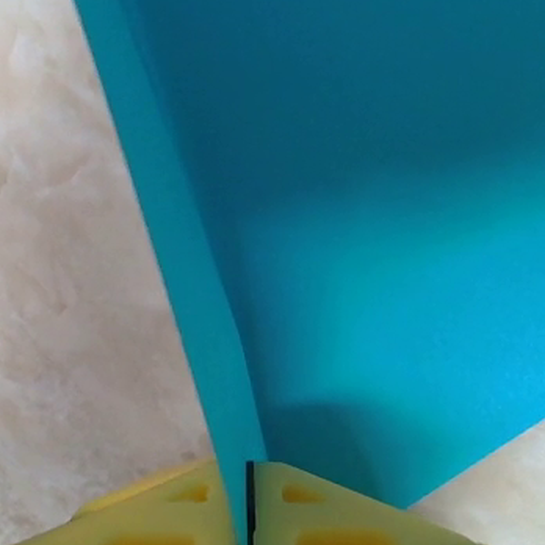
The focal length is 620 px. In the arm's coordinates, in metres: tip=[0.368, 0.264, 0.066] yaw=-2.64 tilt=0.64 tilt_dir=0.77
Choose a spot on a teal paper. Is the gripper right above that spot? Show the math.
Teal paper: pixel (409, 102)
Spot straight below the gripper: (389, 315)
Offset right in the image: about -0.003 m
Offset up in the image: about 0.045 m
Image right, in the arm's axes = (cos(yaw), sin(yaw)) = (cos(-2.64), sin(-2.64)) = (-0.877, -0.481)
Image up, in the arm's axes = (-sin(yaw), cos(yaw)) = (0.481, -0.877)
Move = offset right * image right + offset up * image up = -0.003 * (-0.877, -0.481) + 0.045 * (0.481, -0.877) = (0.024, -0.038) m
Target = tip + move = (0.368, 0.264) + (0.024, -0.038) = (0.392, 0.226) m
Distance to move = sqrt(0.024^2 + (-0.038)^2) = 0.045 m
Lined up (within 0.02 m)? 0.045 >= 0.02, so no
